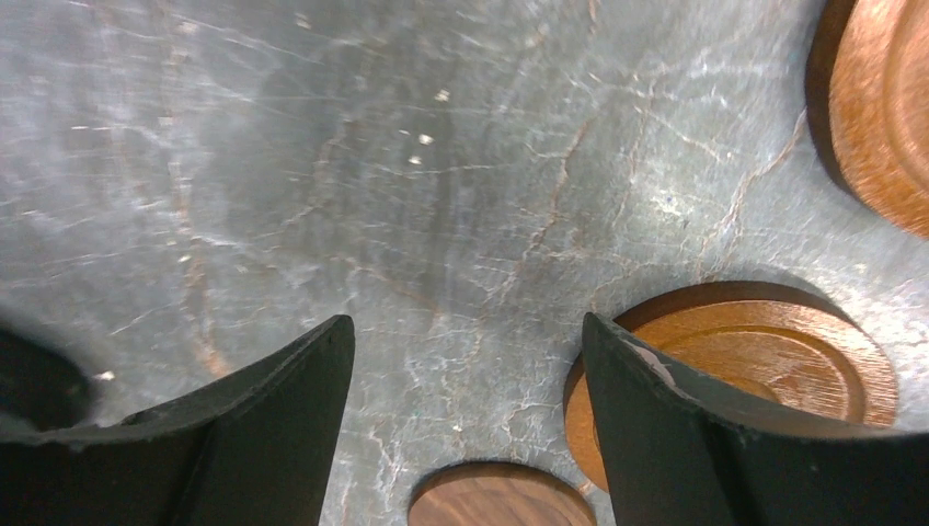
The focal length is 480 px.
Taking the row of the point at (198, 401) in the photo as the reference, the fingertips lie above it.
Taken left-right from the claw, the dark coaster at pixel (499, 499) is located 1.4cm right.
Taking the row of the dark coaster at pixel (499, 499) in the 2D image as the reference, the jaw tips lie above it.
